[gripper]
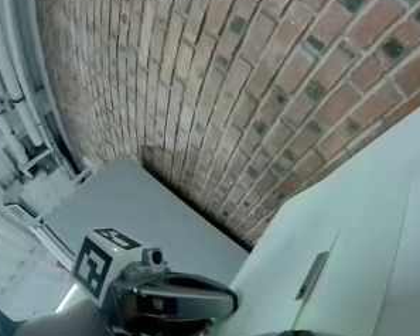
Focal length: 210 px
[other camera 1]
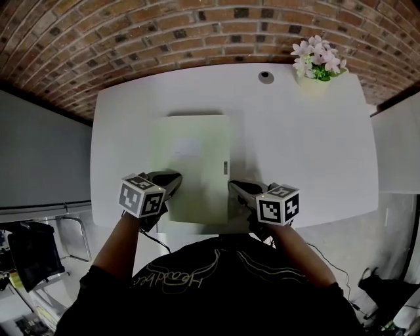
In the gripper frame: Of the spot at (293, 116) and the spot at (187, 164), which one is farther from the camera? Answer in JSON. {"estimate": "spot at (187, 164)"}
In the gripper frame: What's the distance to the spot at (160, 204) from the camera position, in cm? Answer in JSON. {"estimate_cm": 104.4}
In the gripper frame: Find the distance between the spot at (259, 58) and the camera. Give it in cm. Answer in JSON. {"estimate_cm": 49.5}
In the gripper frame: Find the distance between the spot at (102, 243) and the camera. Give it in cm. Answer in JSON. {"estimate_cm": 22.9}
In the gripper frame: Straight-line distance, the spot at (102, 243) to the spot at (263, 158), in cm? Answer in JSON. {"estimate_cm": 52.8}
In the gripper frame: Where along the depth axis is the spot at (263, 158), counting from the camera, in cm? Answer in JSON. {"estimate_cm": 66.4}
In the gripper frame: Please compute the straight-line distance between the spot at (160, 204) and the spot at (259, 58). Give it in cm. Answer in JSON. {"estimate_cm": 76.6}
